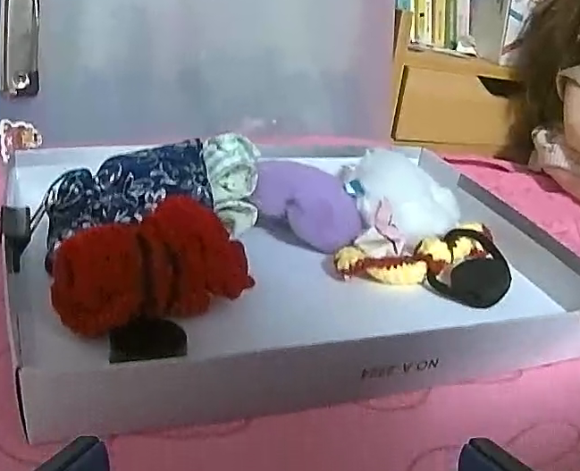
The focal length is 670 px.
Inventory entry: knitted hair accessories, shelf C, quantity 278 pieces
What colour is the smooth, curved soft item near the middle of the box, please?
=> Light purple
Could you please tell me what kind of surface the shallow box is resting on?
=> It is resting on a surface covered with pink fabric.
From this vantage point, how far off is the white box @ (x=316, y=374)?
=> The camera is 251 mm from the white box @ (x=316, y=374).
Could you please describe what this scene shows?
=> A shallow, open box holds several soft-looking items, including a fluffy red bundle, a dark blue patterned fabric item, a smooth purple item and a fluffy white one. Some yellow and red knitted-looking pieces and a black rounded item lie towards the right. Behind the box there is a wooden unit with books on it, and part of a person can be seen at the right edge.
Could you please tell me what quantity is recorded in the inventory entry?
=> The recorded quantity is 278 pieces.
